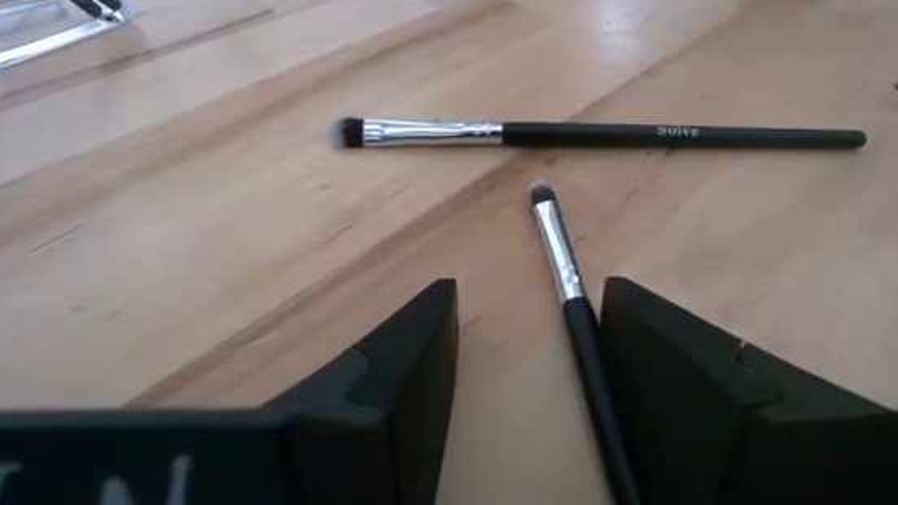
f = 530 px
Q: Held up as a printed transparency and seen from its printed side, which side of the silver ferrule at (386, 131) would the slim handle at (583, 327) be on, left or right?
(A) left (B) right
A: B
Q: A person facing toward the camera: which side of the silver ferrule is the slim handle on for them, right or left?
(A) left (B) right
A: A
